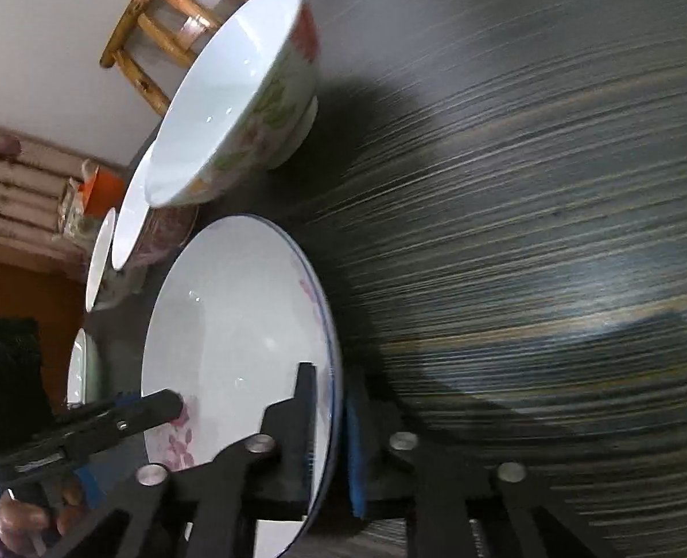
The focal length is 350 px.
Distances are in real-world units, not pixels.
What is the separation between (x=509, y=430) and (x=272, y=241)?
0.117 m

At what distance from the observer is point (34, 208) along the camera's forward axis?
738mm

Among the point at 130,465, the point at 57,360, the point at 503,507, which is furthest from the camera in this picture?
the point at 57,360

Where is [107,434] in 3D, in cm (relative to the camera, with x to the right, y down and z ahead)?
(-13.2, 8.8, 15.2)

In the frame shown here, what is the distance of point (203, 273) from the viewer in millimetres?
190

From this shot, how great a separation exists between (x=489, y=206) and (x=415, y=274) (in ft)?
0.117

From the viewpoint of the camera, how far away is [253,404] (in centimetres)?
15.9

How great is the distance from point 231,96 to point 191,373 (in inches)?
7.33

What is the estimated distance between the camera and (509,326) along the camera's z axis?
97 mm

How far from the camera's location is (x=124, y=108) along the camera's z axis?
690 mm

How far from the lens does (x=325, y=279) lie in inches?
6.03

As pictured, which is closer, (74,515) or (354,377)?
(354,377)

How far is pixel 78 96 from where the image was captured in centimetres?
60.7

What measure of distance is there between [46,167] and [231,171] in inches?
43.33

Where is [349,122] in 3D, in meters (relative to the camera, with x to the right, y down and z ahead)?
(0.004, -0.079, 0.167)

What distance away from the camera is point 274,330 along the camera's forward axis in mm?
156

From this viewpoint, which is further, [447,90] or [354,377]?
[447,90]

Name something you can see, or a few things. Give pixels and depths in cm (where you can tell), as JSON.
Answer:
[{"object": "wooden stool", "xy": [178, 9]}, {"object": "table", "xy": [557, 181], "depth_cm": 9.5}]
